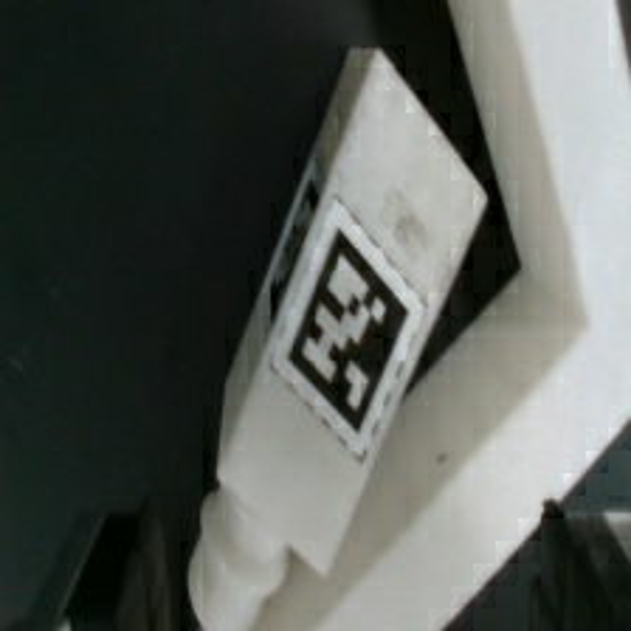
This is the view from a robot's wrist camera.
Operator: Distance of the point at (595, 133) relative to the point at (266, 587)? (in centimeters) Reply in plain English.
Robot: Straight-line distance, the point at (266, 587) to the point at (595, 133): 9.6 cm.
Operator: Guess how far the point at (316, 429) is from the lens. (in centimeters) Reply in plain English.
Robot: The z-distance from the camera to the point at (316, 429) is 10.1 cm.
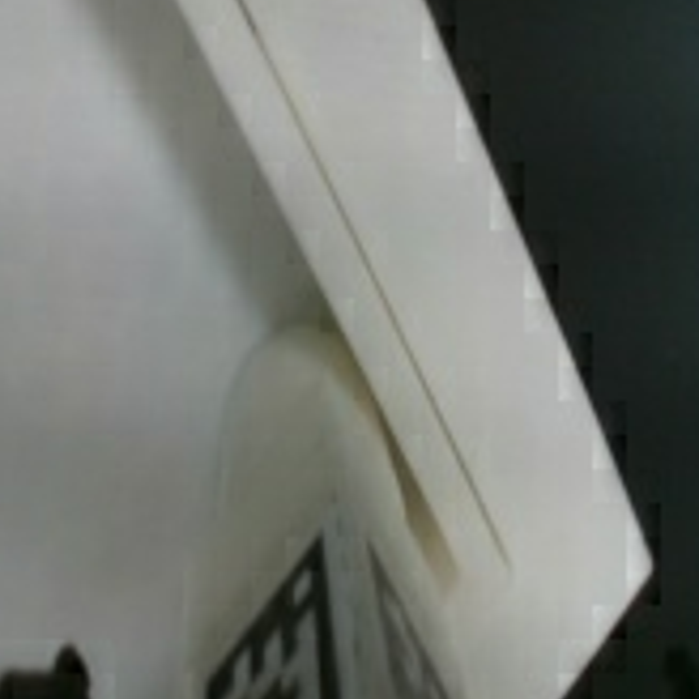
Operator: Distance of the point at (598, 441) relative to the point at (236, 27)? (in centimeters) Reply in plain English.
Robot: Straight-line distance, the point at (236, 27) to the point at (598, 441): 7.4 cm.
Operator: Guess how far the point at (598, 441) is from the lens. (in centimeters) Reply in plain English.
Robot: The z-distance from the camera to the point at (598, 441) is 12.1 cm.
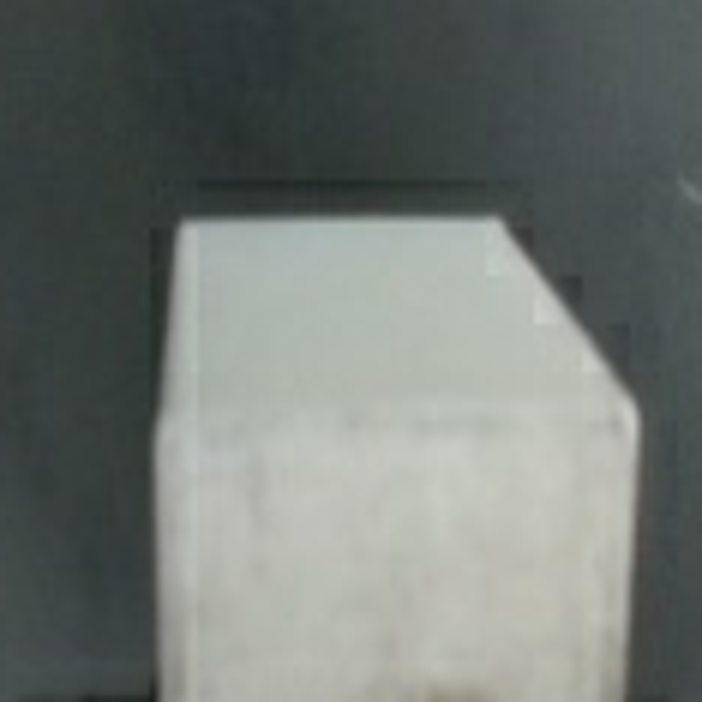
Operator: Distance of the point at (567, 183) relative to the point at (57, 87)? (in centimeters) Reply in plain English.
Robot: Straight-line distance, the point at (57, 87) to the point at (567, 183): 5.9 cm.
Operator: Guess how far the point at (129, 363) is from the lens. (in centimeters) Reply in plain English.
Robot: The z-distance from the camera to the point at (129, 363) is 11.3 cm.
